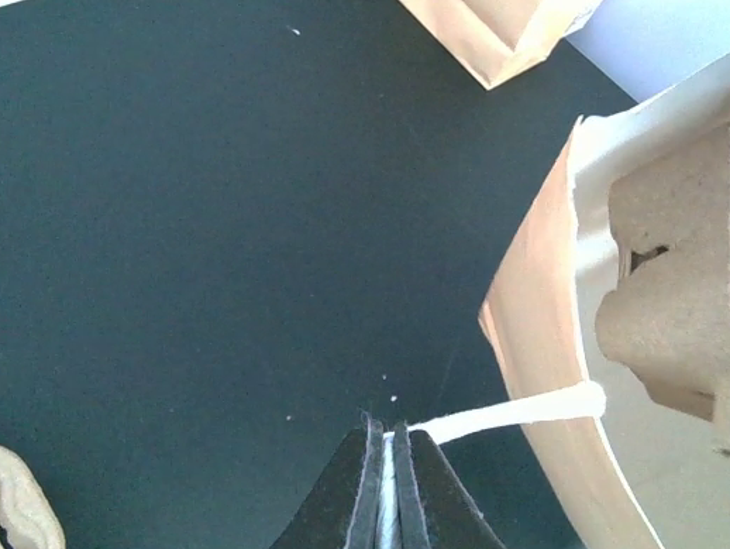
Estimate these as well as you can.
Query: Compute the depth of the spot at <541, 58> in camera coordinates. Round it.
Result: Its depth is about 64 centimetres.
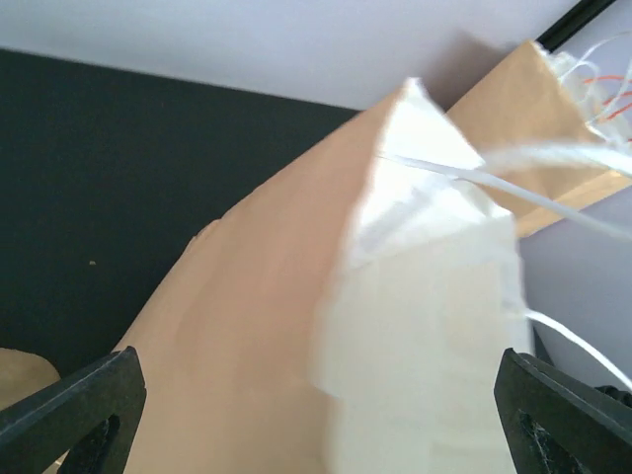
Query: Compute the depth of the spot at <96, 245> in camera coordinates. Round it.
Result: Its depth is about 36 centimetres.
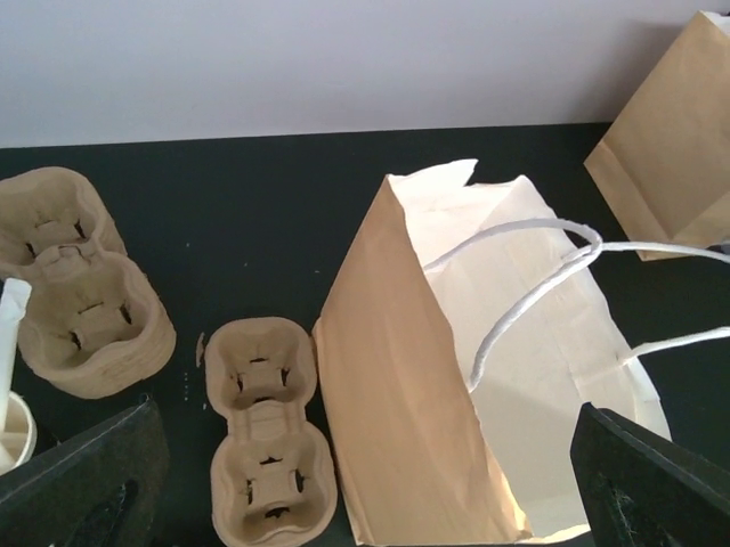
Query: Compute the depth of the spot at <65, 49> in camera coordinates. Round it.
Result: Its depth is about 50 centimetres.
